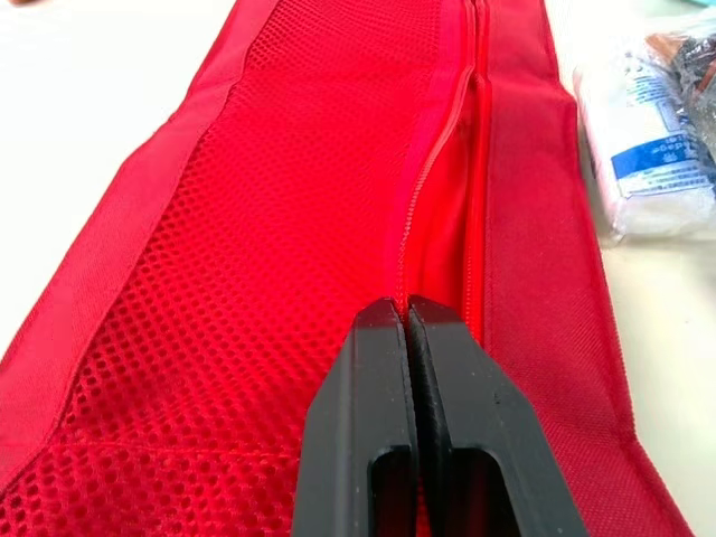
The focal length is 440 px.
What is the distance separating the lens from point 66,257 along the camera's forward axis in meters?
0.152

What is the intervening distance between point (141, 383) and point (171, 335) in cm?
1.5

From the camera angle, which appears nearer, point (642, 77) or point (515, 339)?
point (515, 339)

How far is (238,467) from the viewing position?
0.099 metres

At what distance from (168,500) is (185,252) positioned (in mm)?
70

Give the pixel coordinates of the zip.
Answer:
(418, 189)

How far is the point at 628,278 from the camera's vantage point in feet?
0.442

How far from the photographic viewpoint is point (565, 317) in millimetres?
123

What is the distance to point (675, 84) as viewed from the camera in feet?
0.523

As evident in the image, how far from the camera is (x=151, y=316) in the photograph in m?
0.124

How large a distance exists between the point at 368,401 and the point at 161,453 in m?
0.066

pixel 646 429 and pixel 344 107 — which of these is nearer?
pixel 646 429

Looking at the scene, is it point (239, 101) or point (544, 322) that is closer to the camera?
point (544, 322)

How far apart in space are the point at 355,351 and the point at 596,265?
0.097m

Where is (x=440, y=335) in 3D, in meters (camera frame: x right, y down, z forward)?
(0.013, 0.011, 0.074)

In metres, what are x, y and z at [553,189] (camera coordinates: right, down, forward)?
(0.065, -0.027, 0.149)

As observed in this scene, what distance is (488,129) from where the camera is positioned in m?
0.159

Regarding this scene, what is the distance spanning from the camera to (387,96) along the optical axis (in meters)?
0.171
